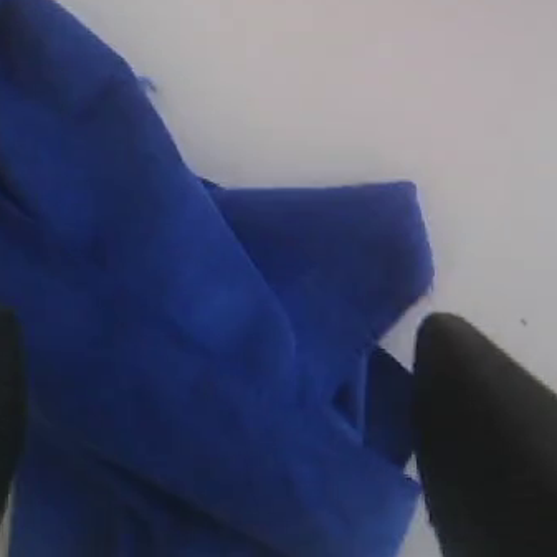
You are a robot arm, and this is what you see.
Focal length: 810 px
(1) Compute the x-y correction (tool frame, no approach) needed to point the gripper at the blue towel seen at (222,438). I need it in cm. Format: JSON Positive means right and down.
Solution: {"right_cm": 0.4, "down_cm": 12.0}
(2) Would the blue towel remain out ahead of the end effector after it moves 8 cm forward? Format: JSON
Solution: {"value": true}
